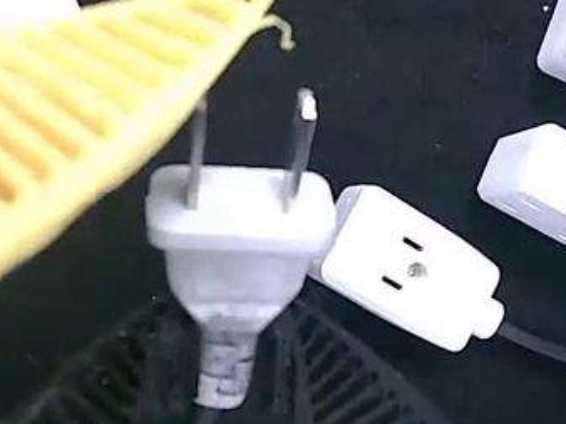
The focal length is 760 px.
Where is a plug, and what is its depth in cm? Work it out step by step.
Position in the image: (240, 232)
Edge pixels: (166, 265), (330, 236)
Size in the image = sqrt((330 - 166)**2 + (265 - 236)**2) = 167 px
Actual size ~ 2.5 cm
Depth = focal length * actual size / size in the image = 760 * 2.5 / 167 = 11.4 cm
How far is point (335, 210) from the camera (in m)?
0.21
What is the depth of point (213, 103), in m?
0.21
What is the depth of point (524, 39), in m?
0.23
